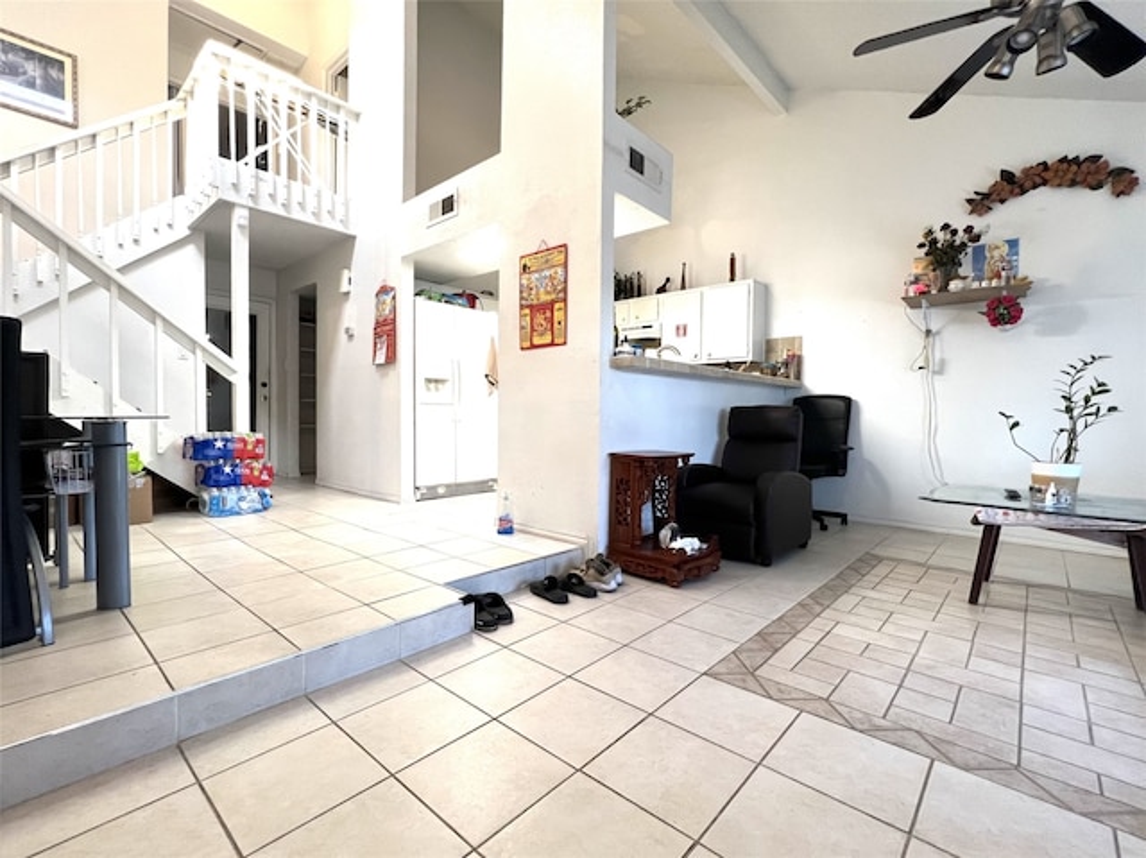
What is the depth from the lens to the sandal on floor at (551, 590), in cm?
251.8
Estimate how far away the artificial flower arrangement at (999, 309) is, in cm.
381.4
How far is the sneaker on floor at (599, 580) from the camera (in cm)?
262.9
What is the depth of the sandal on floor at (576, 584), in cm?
257.8
